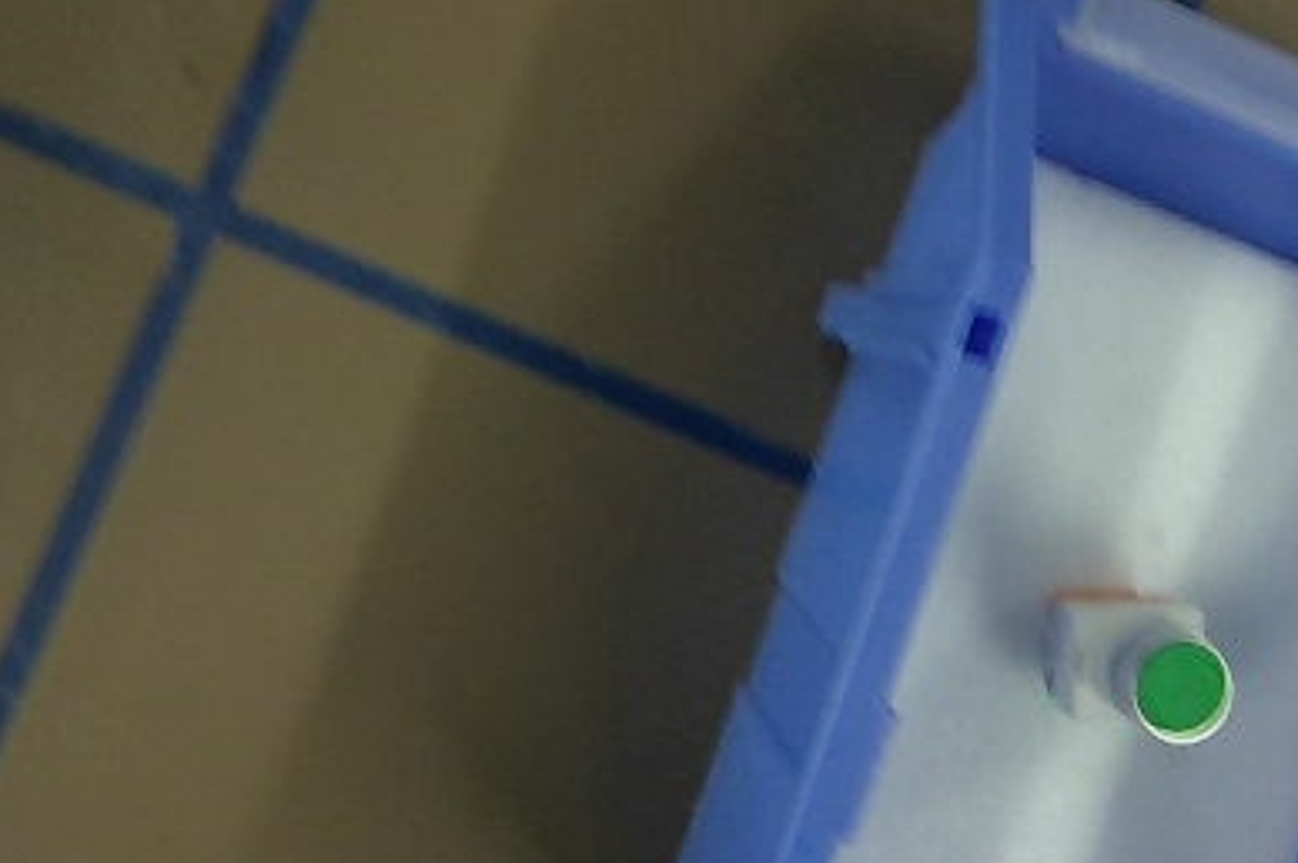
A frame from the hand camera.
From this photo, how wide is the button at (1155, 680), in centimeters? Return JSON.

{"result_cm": 2.7}

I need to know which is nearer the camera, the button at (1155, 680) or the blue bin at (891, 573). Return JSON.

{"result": "blue bin"}

